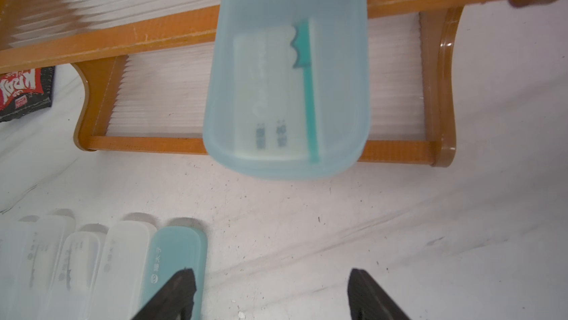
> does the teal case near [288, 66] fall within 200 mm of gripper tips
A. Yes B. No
A
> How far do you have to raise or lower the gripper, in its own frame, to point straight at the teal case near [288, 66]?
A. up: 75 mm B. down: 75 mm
A
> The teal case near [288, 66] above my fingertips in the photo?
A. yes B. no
A
